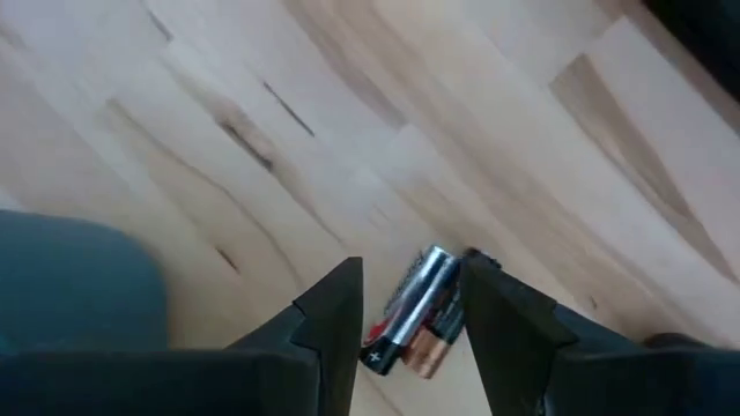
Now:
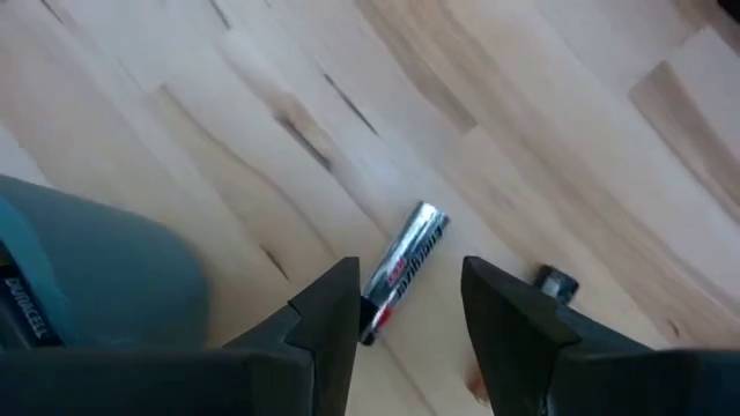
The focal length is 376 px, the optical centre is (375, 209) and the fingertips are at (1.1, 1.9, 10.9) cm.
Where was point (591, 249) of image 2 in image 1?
[517, 233]
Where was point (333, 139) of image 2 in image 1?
[274, 142]
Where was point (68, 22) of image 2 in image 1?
[16, 43]
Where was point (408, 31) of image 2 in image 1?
[339, 34]
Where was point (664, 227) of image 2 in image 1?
[585, 211]
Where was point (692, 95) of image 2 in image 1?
[609, 84]
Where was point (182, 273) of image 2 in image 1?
[140, 277]
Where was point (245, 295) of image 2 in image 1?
[202, 295]
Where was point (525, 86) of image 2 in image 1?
[453, 84]
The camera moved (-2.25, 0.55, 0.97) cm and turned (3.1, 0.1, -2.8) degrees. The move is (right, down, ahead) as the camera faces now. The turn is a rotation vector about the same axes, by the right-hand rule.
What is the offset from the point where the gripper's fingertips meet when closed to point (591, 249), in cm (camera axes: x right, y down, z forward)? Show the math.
In image 1: (517, 233)
Lens distortion: small
Without the rotation = (517, 233) rotated by (-3.1, -0.1, 2.8) degrees = (515, 260)
Parallax in x = 515 − 591 = -76 px
Pixels from centre = 515 − 375 = 140 px
Depth = (focal length × move right − pixels from centre × move ahead) ÷ parallax = (376 × (-2.25) − 140 × 0.97) ÷ (-76) = (-846 − 135.8) ÷ (-76) = -981.8 ÷ (-76) = 12.9 cm
Right of the camera = (x − centre x) × depth ÷ focal length = (591 − 375) × 12.9 ÷ 376 = 7.4 cm
Down from the camera = (y − centre y) × depth ÷ focal length = (249 − 209) × 12.9 ÷ 376 = 1.4 cm
Offset = (right, down, depth) − fingertips = (7.4, 1.4, 12.9) − (1.1, 1.9, 10.9) = (6.3, -0.5, 2.0) cm
Between the fingers? no
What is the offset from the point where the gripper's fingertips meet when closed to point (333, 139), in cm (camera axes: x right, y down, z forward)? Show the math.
In image 1: (274, 142)
Lens distortion: small
Without the rotation = (274, 142) rotated by (-3.1, -0.1, 2.8) degrees = (277, 158)
Parallax in x = 277 − 333 = -56 px
Pixels from centre = 277 − 375 = -98 px
Depth = (focal length × move right − pixels from centre × move ahead) ÷ parallax = (376 × (-2.25) − (-98) × 0.97) ÷ (-56) = (-846 − (-95.06)) ÷ (-56) = -750.94 ÷ (-56) = 13.4 cm
Right of the camera = (x − centre x) × depth ÷ focal length = (333 − 375) × 13.4 ÷ 376 = -1.5 cm
Down from the camera = (y − centre y) × depth ÷ focal length = (139 − 209) × 13.4 ÷ 376 = -2.5 cm
Offset = (right, down, depth) − fingertips = (-1.5, -2.5, 13.4) − (1.1, 1.9, 10.9) = (-2.6, -4.4, 2.5) cm
Between the fingers? no
